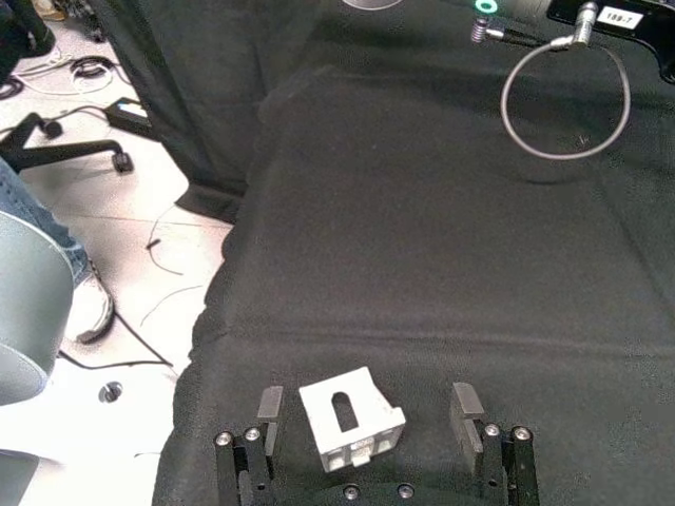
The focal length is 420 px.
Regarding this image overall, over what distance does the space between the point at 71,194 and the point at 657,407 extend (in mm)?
1657

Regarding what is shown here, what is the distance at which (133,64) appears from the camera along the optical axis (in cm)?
97.1

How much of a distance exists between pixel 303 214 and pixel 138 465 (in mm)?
499

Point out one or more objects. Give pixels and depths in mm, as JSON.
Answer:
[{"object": "angle iron", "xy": [350, 419], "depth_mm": 195}, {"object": "floor", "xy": [116, 265], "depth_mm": 1226}]

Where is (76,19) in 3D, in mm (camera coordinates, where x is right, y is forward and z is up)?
(-1389, 2197, 1254)

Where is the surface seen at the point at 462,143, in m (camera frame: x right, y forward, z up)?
(0.099, 0.327, 0.087)

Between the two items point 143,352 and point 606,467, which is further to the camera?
point 143,352

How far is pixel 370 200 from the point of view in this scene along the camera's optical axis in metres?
0.29

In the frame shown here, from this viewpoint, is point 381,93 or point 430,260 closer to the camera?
point 430,260

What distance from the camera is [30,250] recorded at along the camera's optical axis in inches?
10.09

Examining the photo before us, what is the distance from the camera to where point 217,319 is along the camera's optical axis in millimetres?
239

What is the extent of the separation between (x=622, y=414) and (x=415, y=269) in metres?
0.13

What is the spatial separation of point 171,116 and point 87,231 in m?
0.50

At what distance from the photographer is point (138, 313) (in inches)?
44.03

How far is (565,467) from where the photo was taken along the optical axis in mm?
185

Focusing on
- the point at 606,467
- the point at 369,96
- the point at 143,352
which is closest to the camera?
the point at 606,467

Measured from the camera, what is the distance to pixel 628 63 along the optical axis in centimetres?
40.2

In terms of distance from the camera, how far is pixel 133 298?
115.1 cm
